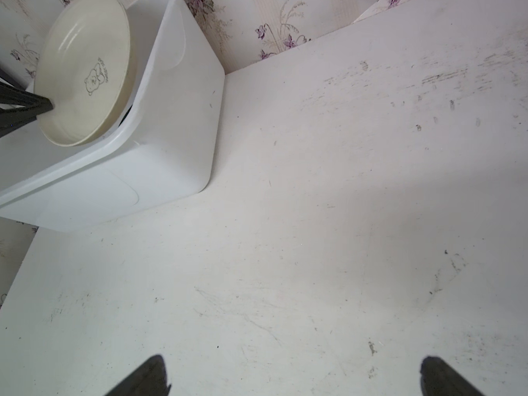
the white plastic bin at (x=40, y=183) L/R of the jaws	left
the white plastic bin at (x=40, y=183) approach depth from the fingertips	254 millimeters
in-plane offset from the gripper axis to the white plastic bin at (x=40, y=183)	left 320 millimeters and down 23 millimeters
